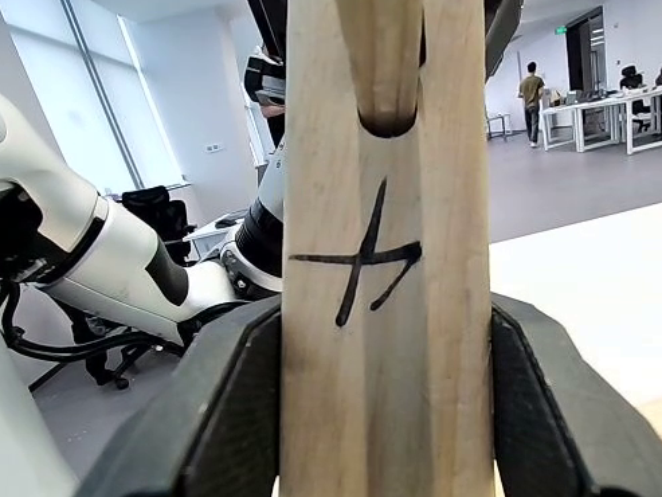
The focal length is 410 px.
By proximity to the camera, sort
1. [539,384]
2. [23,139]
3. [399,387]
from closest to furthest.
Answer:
[539,384] < [399,387] < [23,139]

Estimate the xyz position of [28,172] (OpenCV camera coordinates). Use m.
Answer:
(-0.189, -0.047, 0.287)

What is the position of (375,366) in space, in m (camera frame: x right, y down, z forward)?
(0.009, 0.023, 0.079)

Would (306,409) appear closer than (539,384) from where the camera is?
No

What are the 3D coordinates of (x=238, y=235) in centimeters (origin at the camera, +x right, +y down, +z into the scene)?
(-7.8, -1.0, 36.1)

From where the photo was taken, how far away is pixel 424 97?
8.4cm

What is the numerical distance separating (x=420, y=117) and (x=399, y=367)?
5.1 cm

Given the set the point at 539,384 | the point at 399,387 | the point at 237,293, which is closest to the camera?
the point at 539,384

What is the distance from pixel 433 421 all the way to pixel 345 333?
0.95 inches

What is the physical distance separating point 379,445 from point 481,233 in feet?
0.154

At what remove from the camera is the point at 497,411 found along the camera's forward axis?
7.3 centimetres

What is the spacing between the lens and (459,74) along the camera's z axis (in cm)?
8.5

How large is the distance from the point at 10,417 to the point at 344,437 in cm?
26.6

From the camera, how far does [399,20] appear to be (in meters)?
0.069

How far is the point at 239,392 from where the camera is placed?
0.066 metres

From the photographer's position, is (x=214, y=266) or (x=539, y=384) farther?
(x=214, y=266)

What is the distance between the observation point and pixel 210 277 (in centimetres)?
36.4

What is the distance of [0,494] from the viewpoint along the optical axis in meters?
0.234

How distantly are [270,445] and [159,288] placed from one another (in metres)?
0.289

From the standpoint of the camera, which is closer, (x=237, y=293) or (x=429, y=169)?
(x=429, y=169)

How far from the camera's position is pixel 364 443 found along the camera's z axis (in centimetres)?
7.8

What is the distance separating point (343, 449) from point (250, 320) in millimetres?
31

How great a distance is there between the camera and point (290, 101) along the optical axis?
0.094 meters
